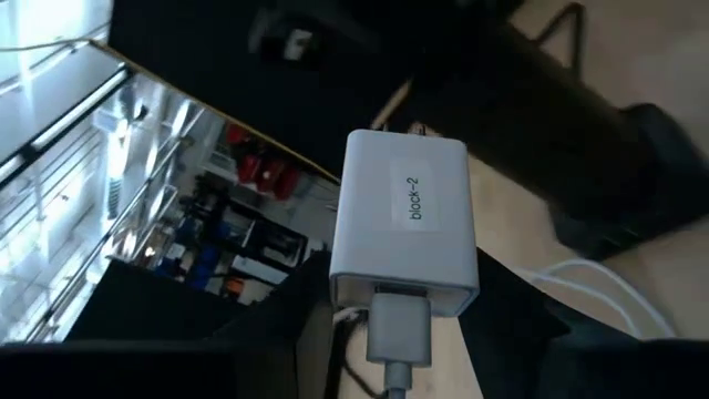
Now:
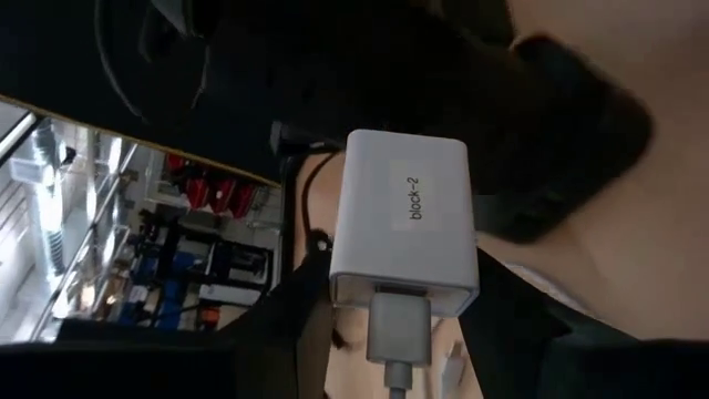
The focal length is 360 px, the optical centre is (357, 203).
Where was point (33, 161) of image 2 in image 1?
[113, 113]
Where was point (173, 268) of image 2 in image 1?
[215, 234]
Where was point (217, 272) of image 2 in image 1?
[254, 246]
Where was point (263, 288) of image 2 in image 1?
[291, 272]
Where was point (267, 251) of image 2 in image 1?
[302, 237]
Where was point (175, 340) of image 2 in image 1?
[202, 301]
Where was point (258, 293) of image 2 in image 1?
[285, 275]
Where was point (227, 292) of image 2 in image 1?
[258, 267]
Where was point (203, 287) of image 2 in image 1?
[237, 258]
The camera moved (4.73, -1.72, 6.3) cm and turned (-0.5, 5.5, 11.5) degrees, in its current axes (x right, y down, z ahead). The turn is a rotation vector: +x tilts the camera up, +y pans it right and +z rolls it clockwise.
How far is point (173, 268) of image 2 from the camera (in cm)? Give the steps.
Match in image 1: (215, 234)
Lens distortion: small
With the camera's turn undone = (215, 234) rotated by (0.5, -5.5, -11.5) degrees = (183, 265)
Shift in x = 183 - 173 = 10 px
Pixels from centre = 183 - 357 = -174 px
Depth = (focal length * move right - pixels from centre * move ahead) / shift = (360 * 4.73 - (-174) * 6.3) / 10 = (1702.8 - (-1096.2)) / 10 = 2799 / 10 = 279.9 cm
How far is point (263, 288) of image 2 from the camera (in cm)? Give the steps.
Match in image 1: (291, 272)
Lens distortion: small
With the camera's turn undone = (291, 272) rotated by (0.5, -5.5, -11.5) degrees = (270, 286)
Shift in x = 270 - 263 = 7 px, too small to triangulate
Depth by eye ≈ 318.9 cm
